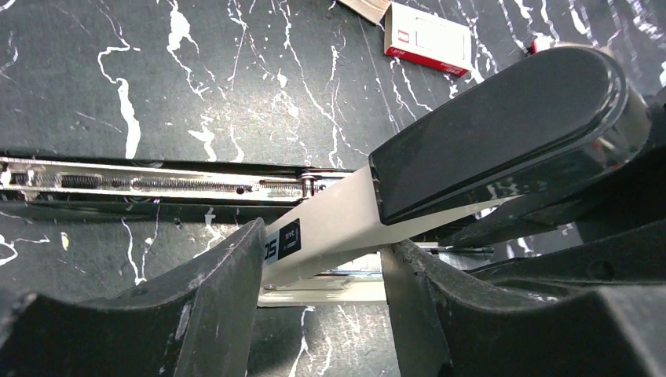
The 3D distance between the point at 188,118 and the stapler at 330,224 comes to 12.2 cm.
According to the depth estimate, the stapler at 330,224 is 11.8 cm from the camera.
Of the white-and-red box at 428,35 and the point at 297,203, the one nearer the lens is the point at 297,203.
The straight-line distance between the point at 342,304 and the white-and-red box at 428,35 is 20.1 cm.
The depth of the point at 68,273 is 15.9 cm.
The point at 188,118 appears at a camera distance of 19.4 cm.
